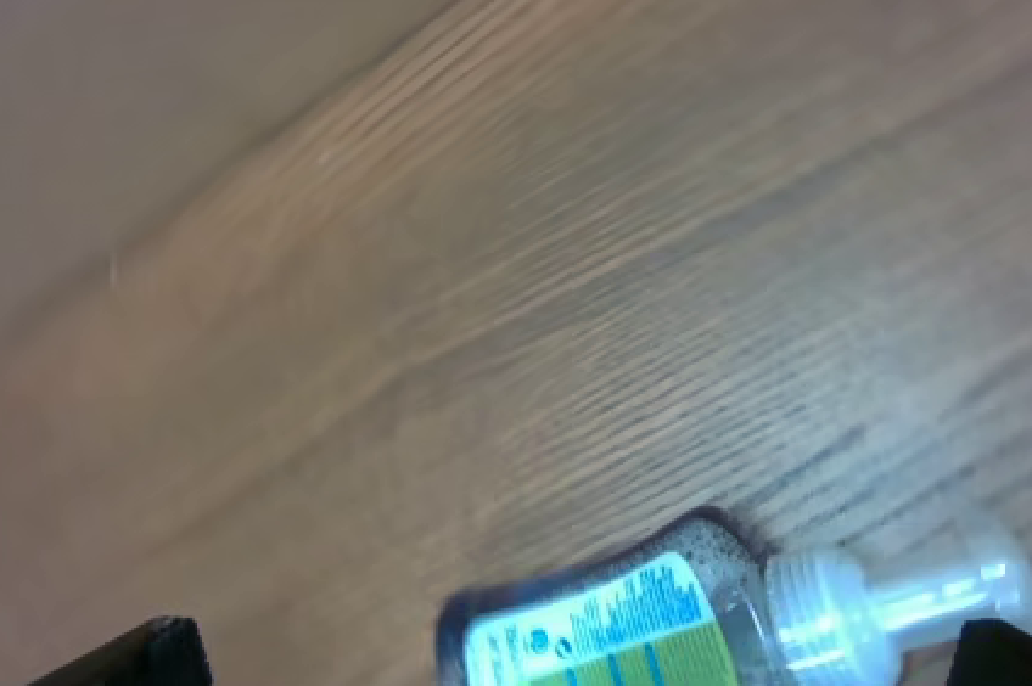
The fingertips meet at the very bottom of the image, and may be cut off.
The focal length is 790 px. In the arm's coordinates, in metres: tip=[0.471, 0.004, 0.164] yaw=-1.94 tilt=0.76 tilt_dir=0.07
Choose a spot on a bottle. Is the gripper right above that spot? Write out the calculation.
Bottle: at (646, 670)
Where the gripper would land: (741, 617)
Error right in the image ≈ -0.026 m
Error up in the image ≈ -0.013 m
Image right, in the arm's axes = (cos(yaw), sin(yaw)) = (cos(-1.94), sin(-1.94)) = (-0.361, -0.933)
Image up, in the arm's axes = (-sin(yaw), cos(yaw)) = (0.933, -0.361)
Move = error right × image right + error up × image up = -0.026 × (-0.361, -0.933) + (-0.013) × (0.933, -0.361) = (-0.003, 0.029) m
New position = tip + move = (0.471, 0.004) + (-0.003, 0.029) = (0.468, 0.033) m
Distance to move = √((-0.003)² + 0.029²) = 0.029 m
Lined up (within 0.02 m)? 0.029 ≥ 0.02, so no
